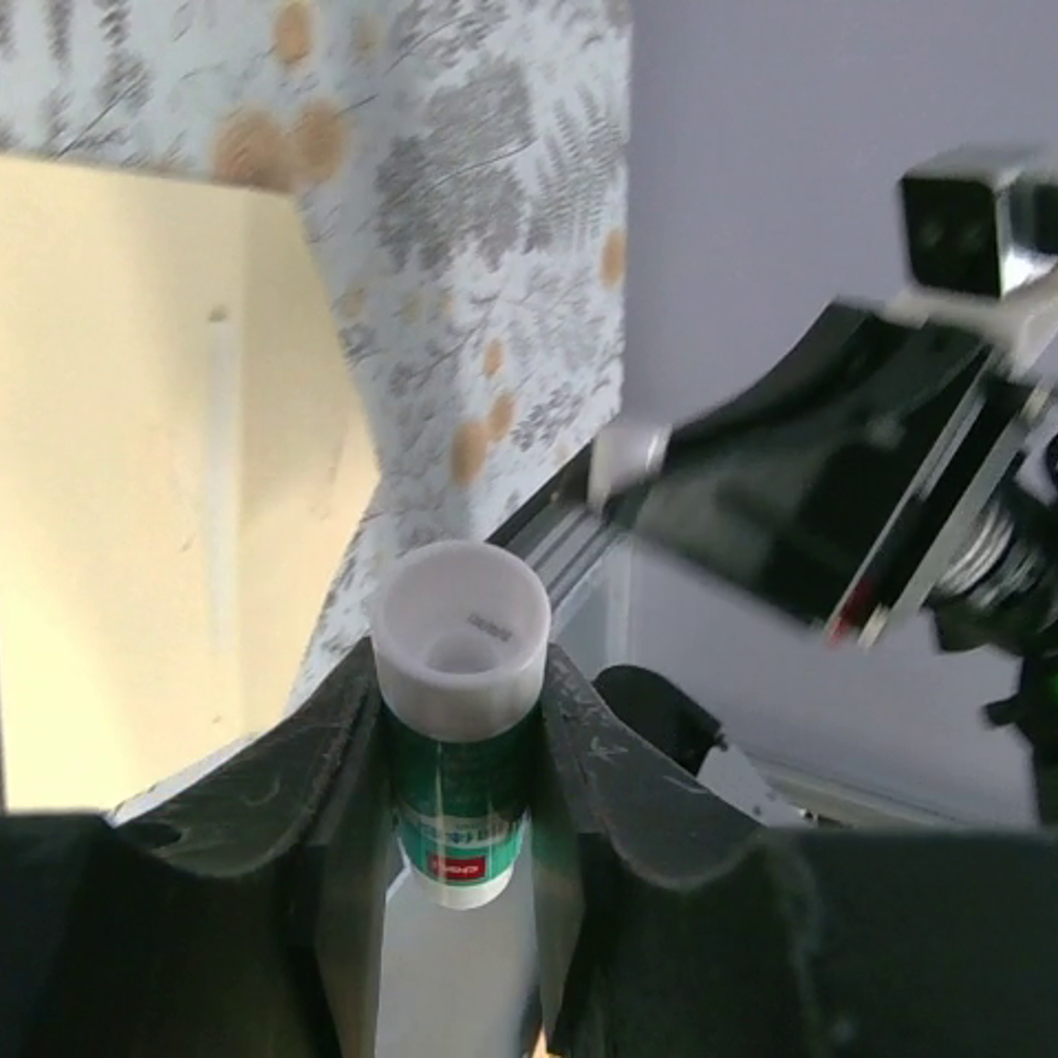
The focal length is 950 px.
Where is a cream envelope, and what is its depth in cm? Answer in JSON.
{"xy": [179, 468], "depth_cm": 34.1}
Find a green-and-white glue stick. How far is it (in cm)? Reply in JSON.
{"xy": [466, 611], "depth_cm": 10.7}
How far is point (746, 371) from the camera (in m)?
0.70
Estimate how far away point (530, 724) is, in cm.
11.3
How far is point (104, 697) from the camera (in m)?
0.33
